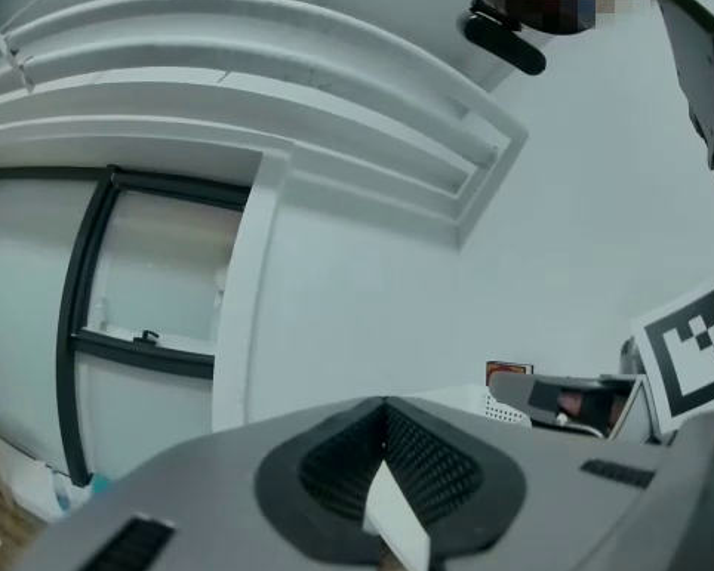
Let me check the distance from pixel 184,366 to pixel 268,366. Measure in cm. No need to be exact.
Answer:
Going straight from pixel 184,366 to pixel 268,366 covers 38 cm.
the camera and pixel 445,187 less than 70 cm apart? (Y/N)
Answer:
N
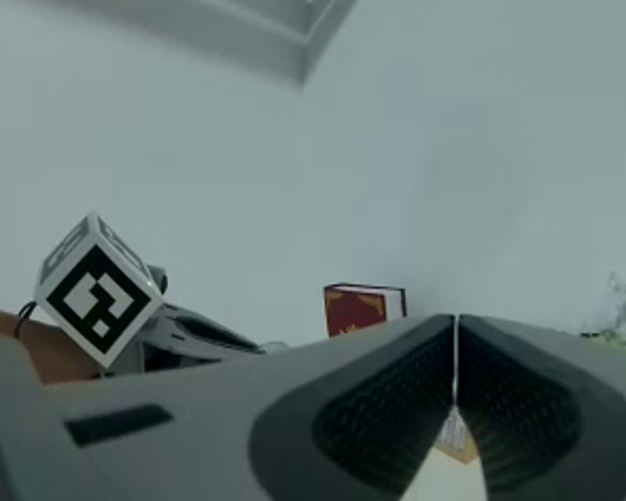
Let me check the distance from pixel 529,240 to pixel 185,177. Measure in cm. No need to be exact.
Answer:
Going straight from pixel 529,240 to pixel 185,177 covers 74 cm.
the camera and pixel 402,330 less than 20 cm apart? (Y/N)
Answer:
Y
